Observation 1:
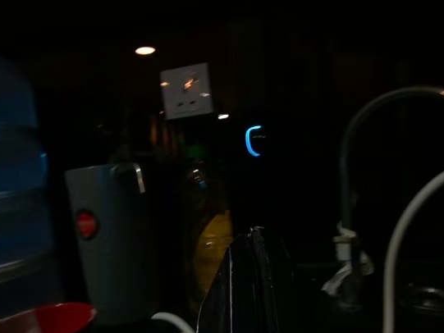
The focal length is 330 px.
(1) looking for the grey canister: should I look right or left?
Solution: left
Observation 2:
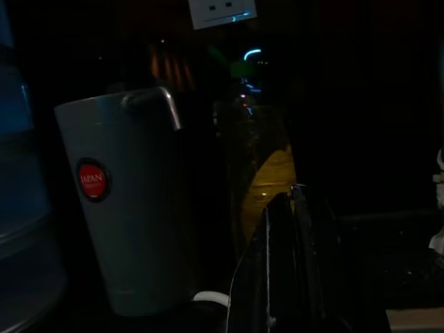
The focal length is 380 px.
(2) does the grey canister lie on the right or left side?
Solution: left
